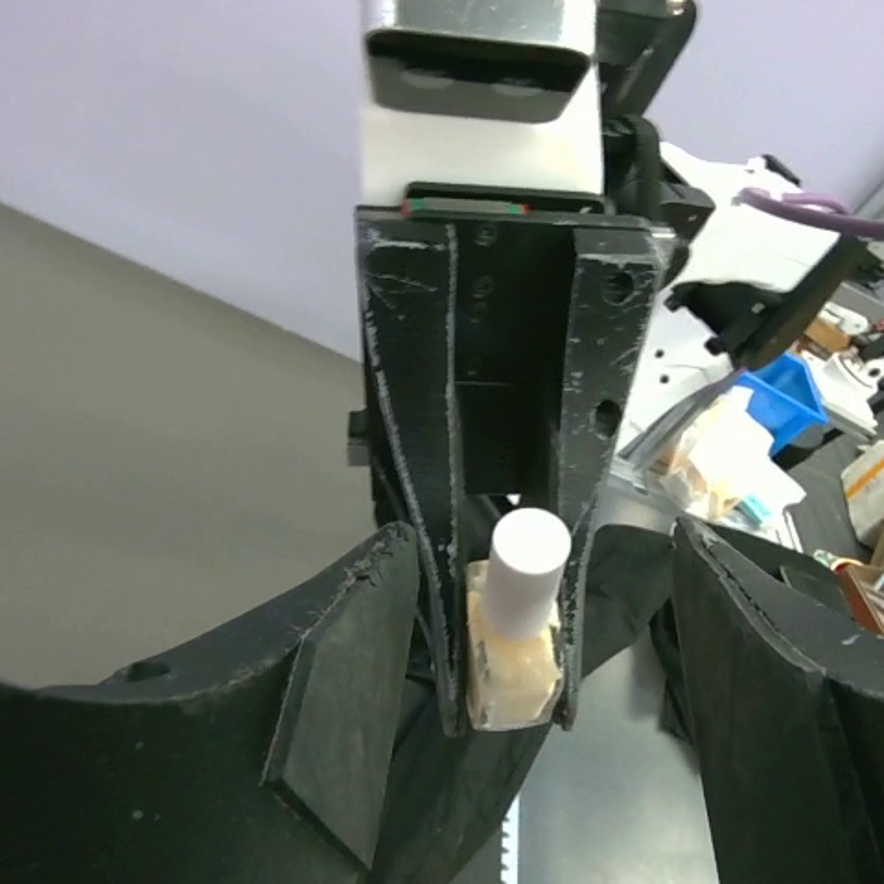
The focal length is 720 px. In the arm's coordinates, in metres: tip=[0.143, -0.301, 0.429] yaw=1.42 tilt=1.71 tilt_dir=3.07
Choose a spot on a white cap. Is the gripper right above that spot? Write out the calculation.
White cap: at (533, 538)
Going straight down, the gripper lands at: (540, 535)
Offset right in the image ≈ -0.004 m
Offset up in the image ≈ -0.004 m
Image right, in the arm's axes = (cos(yaw), sin(yaw)) = (cos(1.42), sin(1.42)) = (0.150, 0.989)
Image up, in the arm's axes = (-sin(yaw), cos(yaw)) = (-0.989, 0.150)
Move = offset right × image right + offset up × image up = -0.004 × (0.150, 0.989) + (-0.004) × (-0.989, 0.150) = (0.003, -0.005) m
Goal = tip + move = (0.143, -0.301) + (0.003, -0.005) = (0.146, -0.306) m
Length of the move = √(0.003² + (-0.005)²) = 0.006 m
Lined up (within 0.02 m)? 0.006 < 0.02, so yes
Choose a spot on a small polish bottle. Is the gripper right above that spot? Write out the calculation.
Small polish bottle: at (516, 673)
Going straight down, the gripper lands at: (540, 535)
Offset right in the image ≈ 0.012 m (measured in the arm's xy plane; from this camera angle, the point appears left of the landing spot)
Offset up in the image ≈ -0.010 m
Image right, in the arm's axes = (cos(yaw), sin(yaw)) = (cos(1.42), sin(1.42)) = (0.150, 0.989)
Image up, in the arm's axes = (-sin(yaw), cos(yaw)) = (-0.989, 0.150)
Move = offset right × image right + offset up × image up = 0.012 × (0.150, 0.989) + (-0.010) × (-0.989, 0.150) = (0.012, 0.010) m
Goal = tip + move = (0.143, -0.301) + (0.012, 0.010) = (0.155, -0.291) m
Length of the move = √(0.012² + 0.010²) = 0.016 m
Lined up (within 0.02 m)? 0.016 < 0.02, so yes
